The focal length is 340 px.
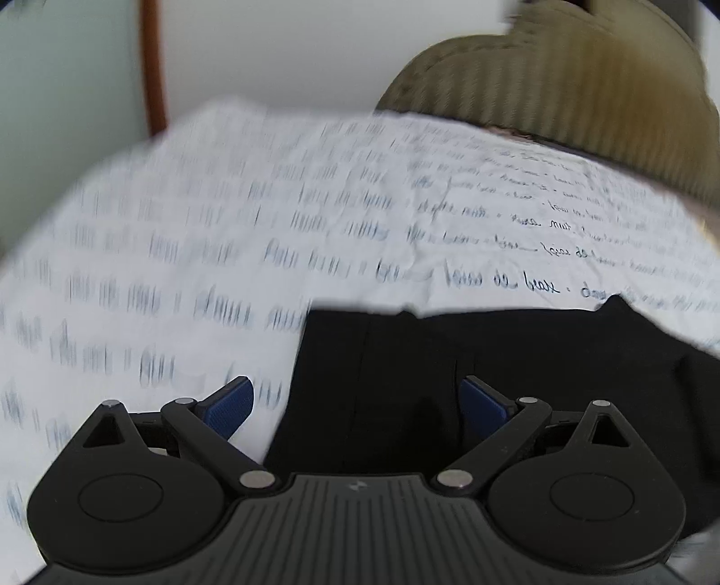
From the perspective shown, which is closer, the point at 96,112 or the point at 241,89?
the point at 96,112

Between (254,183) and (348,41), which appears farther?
(348,41)

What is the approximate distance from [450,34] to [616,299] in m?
0.947

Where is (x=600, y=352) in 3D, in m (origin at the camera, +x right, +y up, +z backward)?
(0.201, -0.042, -0.224)

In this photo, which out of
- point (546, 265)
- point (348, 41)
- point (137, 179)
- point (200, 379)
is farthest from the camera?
point (348, 41)

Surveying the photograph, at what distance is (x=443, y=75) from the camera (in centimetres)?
82.3

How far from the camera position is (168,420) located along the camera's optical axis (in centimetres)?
7.8

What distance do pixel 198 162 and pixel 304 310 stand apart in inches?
12.85

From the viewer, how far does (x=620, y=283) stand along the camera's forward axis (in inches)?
11.79

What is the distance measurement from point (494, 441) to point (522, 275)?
258 mm

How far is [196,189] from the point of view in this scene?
0.359 metres

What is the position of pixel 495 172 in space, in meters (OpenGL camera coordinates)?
(0.218, 0.202, -0.471)

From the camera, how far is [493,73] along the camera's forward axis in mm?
804

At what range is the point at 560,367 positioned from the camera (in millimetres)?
206

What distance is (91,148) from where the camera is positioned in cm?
64.8

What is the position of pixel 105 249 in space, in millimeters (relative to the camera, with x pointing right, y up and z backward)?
(-250, 53, -266)

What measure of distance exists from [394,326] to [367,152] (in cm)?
34.4

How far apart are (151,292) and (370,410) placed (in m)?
0.195

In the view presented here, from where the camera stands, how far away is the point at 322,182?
390mm

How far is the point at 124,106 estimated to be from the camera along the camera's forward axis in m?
0.727

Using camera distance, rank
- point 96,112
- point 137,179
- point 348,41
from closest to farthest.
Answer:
point 137,179 < point 96,112 < point 348,41

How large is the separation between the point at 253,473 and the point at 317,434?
0.107 meters

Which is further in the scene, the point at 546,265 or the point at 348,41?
the point at 348,41
